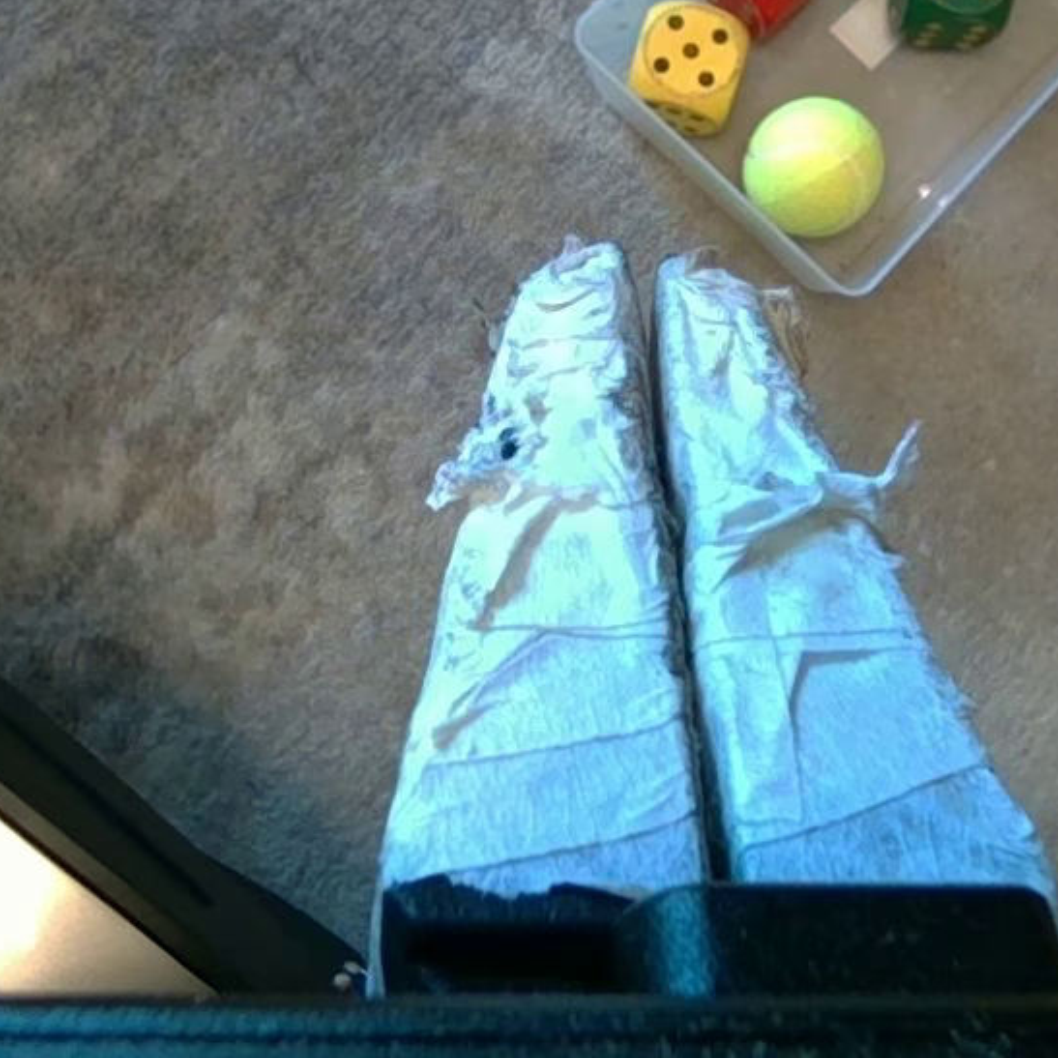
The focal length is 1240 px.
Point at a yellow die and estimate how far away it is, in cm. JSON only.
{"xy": [691, 64], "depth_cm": 57.9}
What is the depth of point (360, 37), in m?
0.639
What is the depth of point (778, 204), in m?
0.572
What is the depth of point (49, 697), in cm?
61.0
